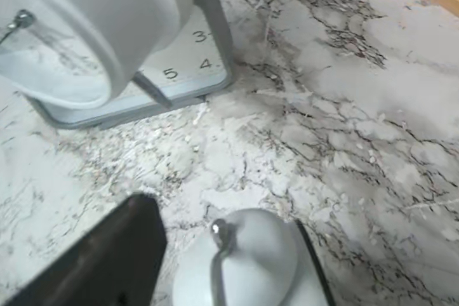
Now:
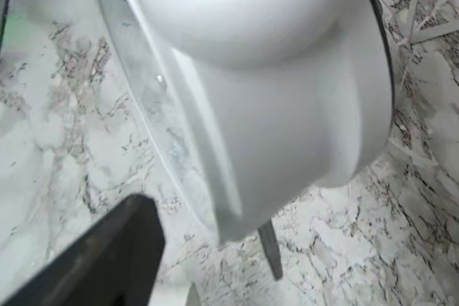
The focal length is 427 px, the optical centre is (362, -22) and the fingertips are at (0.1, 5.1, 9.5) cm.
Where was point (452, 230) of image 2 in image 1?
[335, 140]
